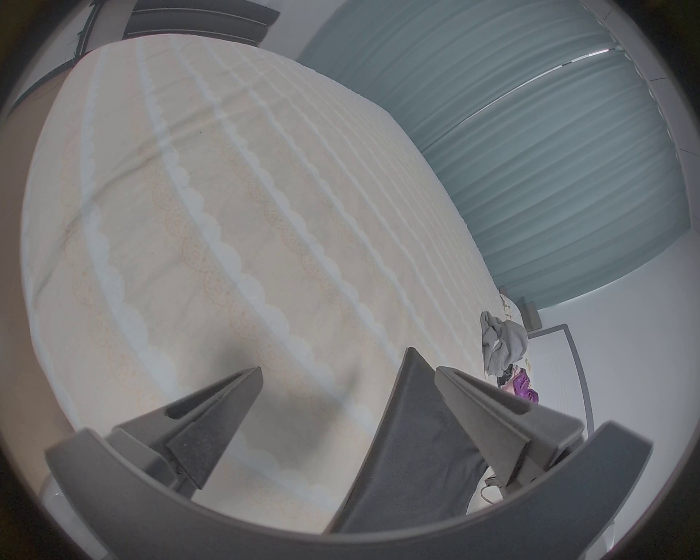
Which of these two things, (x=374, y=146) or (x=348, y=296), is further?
(x=374, y=146)

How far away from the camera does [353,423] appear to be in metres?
0.14

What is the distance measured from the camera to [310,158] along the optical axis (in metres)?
0.23

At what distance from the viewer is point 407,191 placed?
43.4cm

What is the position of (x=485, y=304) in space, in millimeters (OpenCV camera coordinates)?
(532, 95, 635)

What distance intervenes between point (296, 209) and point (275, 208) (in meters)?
0.02

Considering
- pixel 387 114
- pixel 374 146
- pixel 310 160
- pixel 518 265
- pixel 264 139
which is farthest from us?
pixel 518 265

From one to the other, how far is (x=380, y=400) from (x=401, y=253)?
207 mm

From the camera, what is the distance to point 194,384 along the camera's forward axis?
0.264ft

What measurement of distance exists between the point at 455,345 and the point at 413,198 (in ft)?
1.19

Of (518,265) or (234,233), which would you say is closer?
(234,233)

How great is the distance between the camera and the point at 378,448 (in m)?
0.13

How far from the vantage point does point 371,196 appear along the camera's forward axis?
11.51 inches

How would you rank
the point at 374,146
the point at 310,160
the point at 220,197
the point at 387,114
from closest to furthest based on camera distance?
1. the point at 220,197
2. the point at 310,160
3. the point at 374,146
4. the point at 387,114

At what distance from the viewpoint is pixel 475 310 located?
497 mm

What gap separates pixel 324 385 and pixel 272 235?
13.0 cm

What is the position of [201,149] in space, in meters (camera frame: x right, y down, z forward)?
(-0.138, -0.122, 0.126)

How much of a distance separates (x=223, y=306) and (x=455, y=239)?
2.341 feet

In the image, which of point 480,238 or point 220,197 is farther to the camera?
point 480,238

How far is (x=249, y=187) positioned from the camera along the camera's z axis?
0.495 feet

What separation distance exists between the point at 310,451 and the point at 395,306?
0.580 feet

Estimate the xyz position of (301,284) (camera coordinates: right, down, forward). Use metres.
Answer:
(-0.040, 0.004, 0.155)

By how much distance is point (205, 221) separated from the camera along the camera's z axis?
0.381 ft
